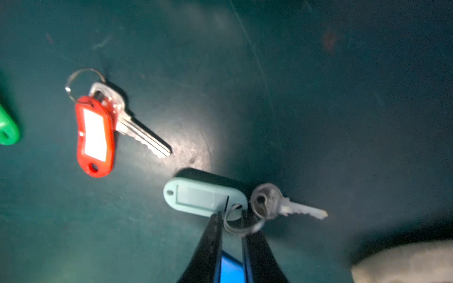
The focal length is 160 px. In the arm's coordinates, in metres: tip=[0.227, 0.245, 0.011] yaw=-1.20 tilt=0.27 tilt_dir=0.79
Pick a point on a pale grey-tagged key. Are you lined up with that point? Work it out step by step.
Pale grey-tagged key: at (203, 198)
Going straight down, the gripper lands at: (233, 228)
Offset right in the picture ≈ -0.018 m
Offset up in the picture ≈ 0.018 m
Picture right, in the arm's axes = (cos(yaw), sin(yaw)) = (cos(-1.20), sin(-1.20)) = (0.362, -0.932)
Picture up, in the arm's axes = (-sin(yaw), cos(yaw)) = (0.932, 0.362)
Move = offset right * picture right + offset up * picture up = -0.018 * (0.362, -0.932) + 0.018 * (0.932, 0.362) = (0.010, 0.023) m
Target = tip + move = (0.227, 0.245) + (0.010, 0.023) = (0.237, 0.268) m
Length of the move = sqrt(0.010^2 + 0.023^2) = 0.025 m
Lined up (within 0.02 m)? 0.025 >= 0.02, so no
